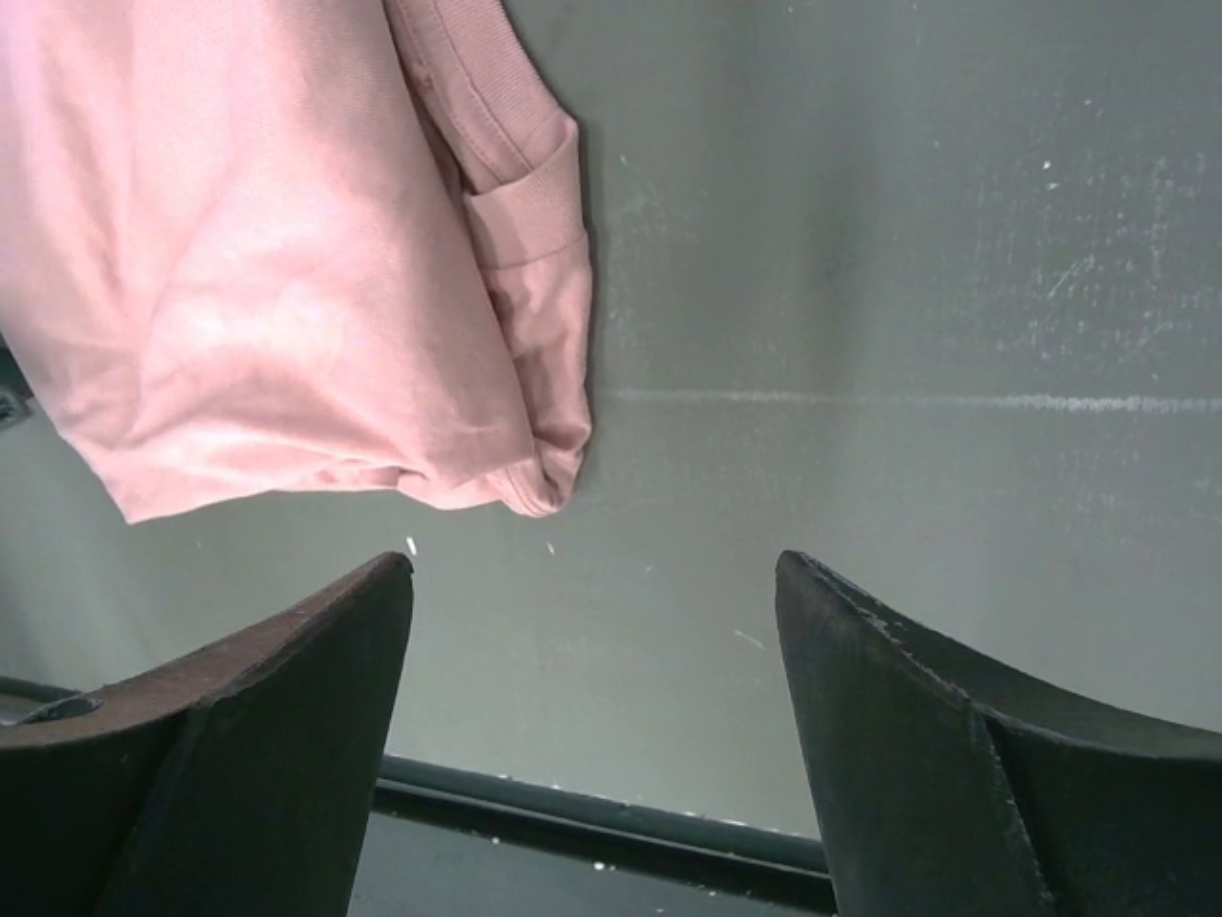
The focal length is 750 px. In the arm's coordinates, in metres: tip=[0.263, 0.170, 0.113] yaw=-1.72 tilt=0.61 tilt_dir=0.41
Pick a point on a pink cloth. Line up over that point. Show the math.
Pink cloth: at (294, 258)
Where the gripper would land: (706, 421)
Gap right in the picture ≈ -0.109 m
Gap up in the picture ≈ 0.050 m
Picture right, in the arm's axes = (cos(yaw), sin(yaw)) = (cos(-1.72), sin(-1.72)) = (-0.149, -0.989)
Picture up, in the arm's axes = (-sin(yaw), cos(yaw)) = (0.989, -0.149)
Move = gap right · picture right + gap up · picture up = -0.109 · (-0.149, -0.989) + 0.050 · (0.989, -0.149) = (0.066, 0.100) m
Target = tip + move = (0.263, 0.170) + (0.066, 0.100) = (0.329, 0.270) m
Distance to move = √(0.066² + 0.100²) = 0.120 m
Lined up before moving (within 0.02 m)? 0.120 ≥ 0.02, so no
